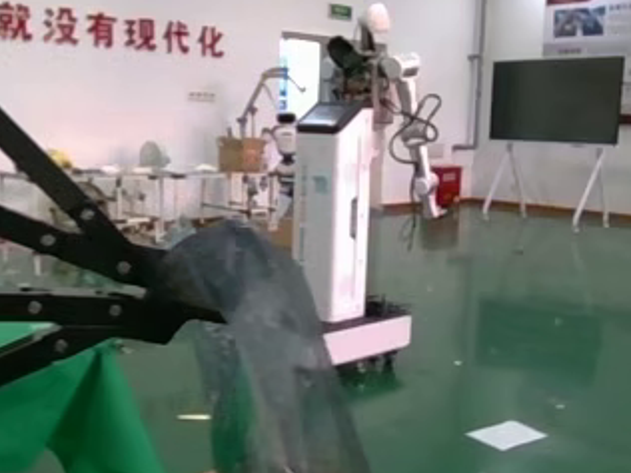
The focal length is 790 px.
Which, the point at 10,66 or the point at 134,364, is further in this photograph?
the point at 10,66

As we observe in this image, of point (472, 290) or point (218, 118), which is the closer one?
point (472, 290)

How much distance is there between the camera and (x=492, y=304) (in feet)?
14.45

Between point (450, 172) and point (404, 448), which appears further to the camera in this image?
point (450, 172)

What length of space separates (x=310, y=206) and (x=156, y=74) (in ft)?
10.64

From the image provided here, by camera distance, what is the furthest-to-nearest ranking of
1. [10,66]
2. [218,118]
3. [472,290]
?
1. [218,118]
2. [10,66]
3. [472,290]

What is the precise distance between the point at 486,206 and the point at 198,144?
2.77 m

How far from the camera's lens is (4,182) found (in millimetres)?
5256

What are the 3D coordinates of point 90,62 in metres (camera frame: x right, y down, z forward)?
(-1.636, -1.263, 5.711)

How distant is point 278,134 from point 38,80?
1738mm

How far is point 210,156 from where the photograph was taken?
6199 mm

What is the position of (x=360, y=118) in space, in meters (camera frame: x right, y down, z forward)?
(0.176, -0.464, 3.123)

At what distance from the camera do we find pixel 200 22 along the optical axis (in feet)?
20.07

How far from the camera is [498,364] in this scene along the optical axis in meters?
3.46

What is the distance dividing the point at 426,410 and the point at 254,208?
118.25 inches

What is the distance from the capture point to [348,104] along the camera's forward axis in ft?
10.48

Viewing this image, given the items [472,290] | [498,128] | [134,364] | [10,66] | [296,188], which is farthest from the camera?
[498,128]

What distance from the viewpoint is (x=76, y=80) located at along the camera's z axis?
566.9 cm

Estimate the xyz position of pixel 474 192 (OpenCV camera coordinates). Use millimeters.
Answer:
(1508, -415, 7512)

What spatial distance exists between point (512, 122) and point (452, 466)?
4.83 metres

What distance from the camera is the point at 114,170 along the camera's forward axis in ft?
18.19

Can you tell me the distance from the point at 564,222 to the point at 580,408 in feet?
14.16

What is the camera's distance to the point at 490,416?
288.4 centimetres
